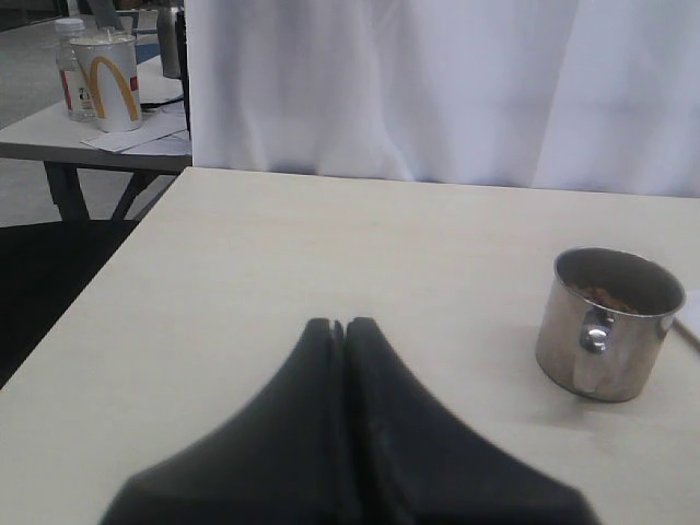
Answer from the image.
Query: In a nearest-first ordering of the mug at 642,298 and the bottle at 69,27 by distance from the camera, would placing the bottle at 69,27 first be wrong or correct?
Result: Wrong.
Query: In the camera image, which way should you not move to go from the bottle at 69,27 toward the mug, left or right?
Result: Left.
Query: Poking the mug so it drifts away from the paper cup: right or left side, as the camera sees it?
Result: Left.
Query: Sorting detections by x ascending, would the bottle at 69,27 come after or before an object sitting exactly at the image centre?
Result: Before.
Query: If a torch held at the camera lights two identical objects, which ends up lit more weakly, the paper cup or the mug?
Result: The paper cup.
